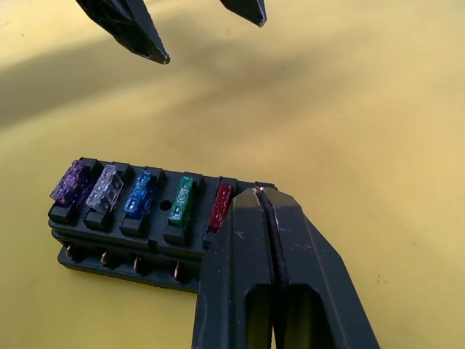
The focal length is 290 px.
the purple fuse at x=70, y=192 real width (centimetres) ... 1.2
